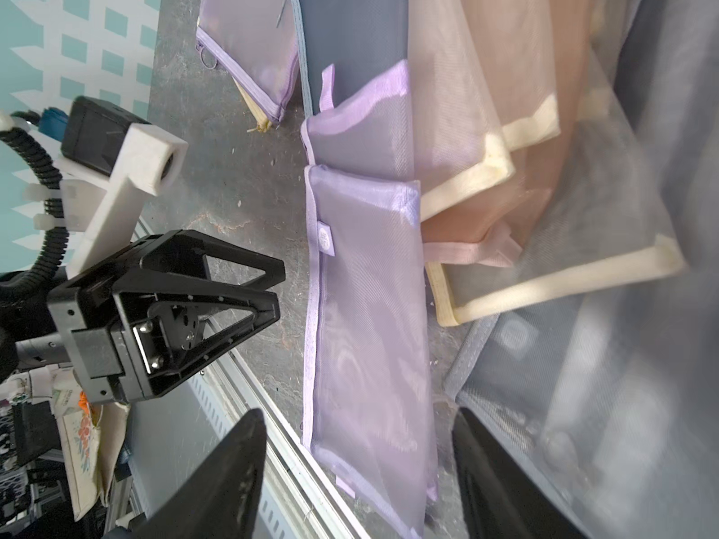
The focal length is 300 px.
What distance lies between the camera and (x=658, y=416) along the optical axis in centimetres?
11.0

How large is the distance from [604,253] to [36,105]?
0.761 m

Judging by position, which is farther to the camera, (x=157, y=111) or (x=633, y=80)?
(x=157, y=111)

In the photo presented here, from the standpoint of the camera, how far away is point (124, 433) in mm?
642

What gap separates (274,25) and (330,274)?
0.235 metres

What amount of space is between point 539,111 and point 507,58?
22 mm

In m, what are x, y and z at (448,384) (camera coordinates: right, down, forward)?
(0.058, 0.069, 0.198)

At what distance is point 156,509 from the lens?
57.6 centimetres

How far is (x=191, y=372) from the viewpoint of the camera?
0.175m

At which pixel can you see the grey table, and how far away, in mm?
[225,164], 368 mm

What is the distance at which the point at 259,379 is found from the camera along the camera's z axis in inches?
13.53

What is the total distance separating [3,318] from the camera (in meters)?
0.168

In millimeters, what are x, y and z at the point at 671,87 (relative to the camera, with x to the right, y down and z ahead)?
(119, -65, 113)

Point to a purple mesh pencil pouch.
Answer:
(366, 327)

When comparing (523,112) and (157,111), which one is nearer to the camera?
(523,112)

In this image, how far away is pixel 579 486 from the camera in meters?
0.128

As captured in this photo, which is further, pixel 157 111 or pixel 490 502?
pixel 157 111

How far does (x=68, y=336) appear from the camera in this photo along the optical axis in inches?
6.05

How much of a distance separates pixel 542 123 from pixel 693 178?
0.055 meters
